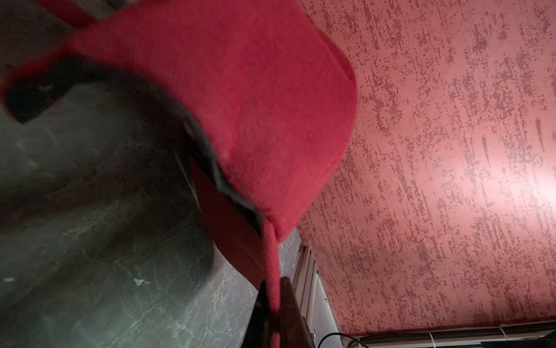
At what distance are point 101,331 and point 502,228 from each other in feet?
2.261

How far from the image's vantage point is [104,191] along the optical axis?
0.134m

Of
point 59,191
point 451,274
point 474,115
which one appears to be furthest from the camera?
point 451,274

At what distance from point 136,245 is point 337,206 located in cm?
47.1

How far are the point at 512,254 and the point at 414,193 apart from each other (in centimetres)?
23.7

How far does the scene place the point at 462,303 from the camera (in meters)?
0.503

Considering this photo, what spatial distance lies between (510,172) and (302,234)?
0.473 m

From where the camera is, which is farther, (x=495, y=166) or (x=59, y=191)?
(x=495, y=166)

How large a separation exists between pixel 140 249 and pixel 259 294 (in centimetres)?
11.3

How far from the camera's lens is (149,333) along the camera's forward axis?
0.448ft

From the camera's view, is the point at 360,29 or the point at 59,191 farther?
the point at 360,29

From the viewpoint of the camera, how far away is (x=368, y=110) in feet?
1.571

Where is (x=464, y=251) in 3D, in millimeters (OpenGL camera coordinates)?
(439, -170, -480)

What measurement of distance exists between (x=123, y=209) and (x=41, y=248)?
4.4 cm

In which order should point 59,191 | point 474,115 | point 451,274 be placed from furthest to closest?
point 451,274, point 474,115, point 59,191

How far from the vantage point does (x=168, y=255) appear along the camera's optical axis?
165 mm

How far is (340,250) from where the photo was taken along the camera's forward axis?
55.6 centimetres

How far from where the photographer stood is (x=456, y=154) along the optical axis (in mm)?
450

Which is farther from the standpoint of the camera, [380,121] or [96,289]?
[380,121]

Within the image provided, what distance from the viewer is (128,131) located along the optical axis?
6.39 inches

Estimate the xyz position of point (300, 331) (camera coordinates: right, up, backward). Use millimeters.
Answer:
(7, -47, -65)

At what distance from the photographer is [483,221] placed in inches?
18.12

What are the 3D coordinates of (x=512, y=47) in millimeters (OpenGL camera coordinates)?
(455, 229, -398)
